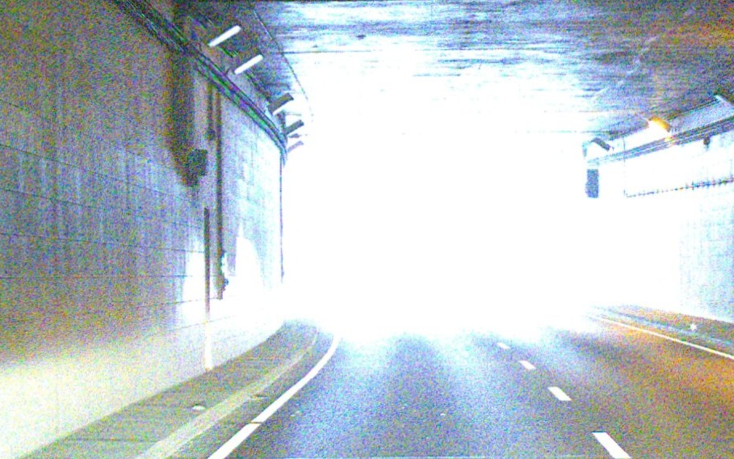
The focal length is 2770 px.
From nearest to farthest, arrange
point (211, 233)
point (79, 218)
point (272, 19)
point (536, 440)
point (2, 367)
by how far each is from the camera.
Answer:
point (2, 367) → point (79, 218) → point (536, 440) → point (211, 233) → point (272, 19)

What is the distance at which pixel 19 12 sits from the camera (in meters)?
18.7

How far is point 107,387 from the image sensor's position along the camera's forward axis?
23104 mm

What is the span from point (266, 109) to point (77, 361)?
22.5 m

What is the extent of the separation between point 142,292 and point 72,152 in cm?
453

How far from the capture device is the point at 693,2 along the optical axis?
3262cm

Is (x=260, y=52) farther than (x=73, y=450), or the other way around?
(x=260, y=52)

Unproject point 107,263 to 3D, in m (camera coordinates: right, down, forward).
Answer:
(-2.17, 0.28, 23.23)

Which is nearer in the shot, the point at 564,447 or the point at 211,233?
the point at 564,447

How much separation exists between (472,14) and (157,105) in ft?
29.2

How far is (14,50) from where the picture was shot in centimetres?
1848

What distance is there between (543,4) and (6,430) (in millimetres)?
17458

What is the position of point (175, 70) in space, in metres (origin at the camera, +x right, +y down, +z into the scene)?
(-2.00, -1.64, 28.95)

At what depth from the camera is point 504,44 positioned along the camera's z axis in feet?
133

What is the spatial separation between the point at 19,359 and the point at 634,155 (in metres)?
58.2

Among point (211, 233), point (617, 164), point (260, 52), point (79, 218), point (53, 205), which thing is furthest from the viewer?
point (617, 164)

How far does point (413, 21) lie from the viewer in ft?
119

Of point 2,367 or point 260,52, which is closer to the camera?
point 2,367

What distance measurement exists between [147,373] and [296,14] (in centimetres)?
1005

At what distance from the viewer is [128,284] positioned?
2471cm

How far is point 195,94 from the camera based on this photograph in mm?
31338

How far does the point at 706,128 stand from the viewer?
2426 inches

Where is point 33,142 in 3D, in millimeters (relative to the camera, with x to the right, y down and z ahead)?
(-2319, -599, 19315)
